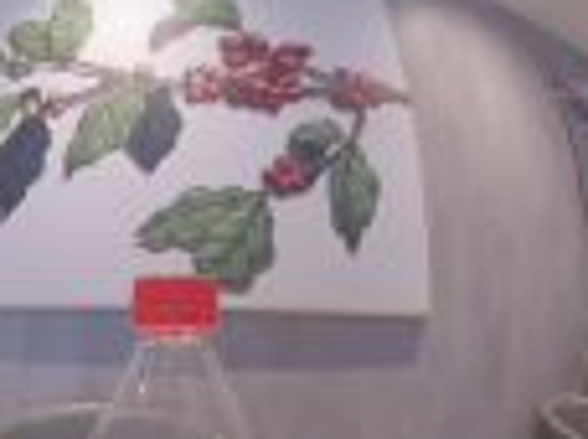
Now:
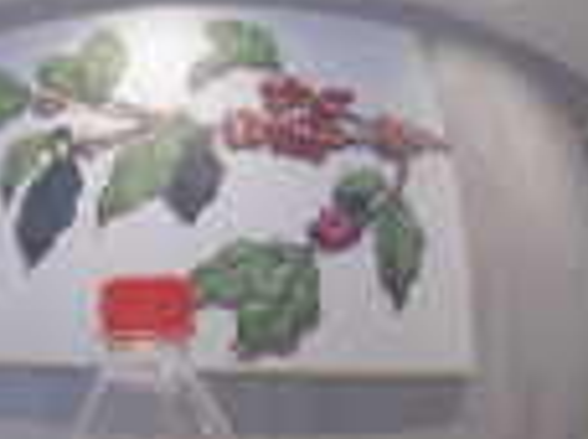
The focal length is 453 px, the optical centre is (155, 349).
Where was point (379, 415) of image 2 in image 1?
[333, 353]
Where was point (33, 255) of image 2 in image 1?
[6, 207]
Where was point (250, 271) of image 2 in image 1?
[206, 215]
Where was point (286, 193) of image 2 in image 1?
[242, 143]
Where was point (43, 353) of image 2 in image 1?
[17, 297]
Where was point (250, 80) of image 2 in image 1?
[209, 37]
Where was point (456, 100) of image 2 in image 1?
[420, 54]
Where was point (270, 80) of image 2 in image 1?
[229, 37]
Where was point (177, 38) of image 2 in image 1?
[141, 0]
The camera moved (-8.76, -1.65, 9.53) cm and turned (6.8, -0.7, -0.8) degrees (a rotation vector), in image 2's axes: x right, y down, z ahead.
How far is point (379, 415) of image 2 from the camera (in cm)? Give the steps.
Match in image 1: (333, 353)
Lens distortion: too large to triangulate
Depth ≈ 112.0 cm
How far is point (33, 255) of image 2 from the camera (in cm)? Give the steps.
Match in image 1: (6, 207)
Lens distortion: too large to triangulate
Depth ≈ 121.4 cm
